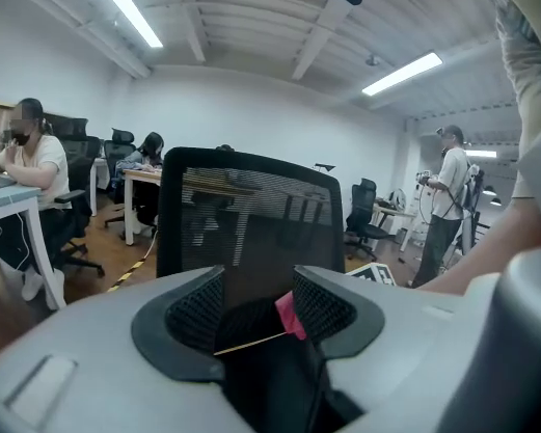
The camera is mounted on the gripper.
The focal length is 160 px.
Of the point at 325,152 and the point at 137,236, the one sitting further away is the point at 325,152.
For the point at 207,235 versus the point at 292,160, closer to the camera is the point at 207,235.
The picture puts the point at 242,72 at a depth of 1.9 meters.
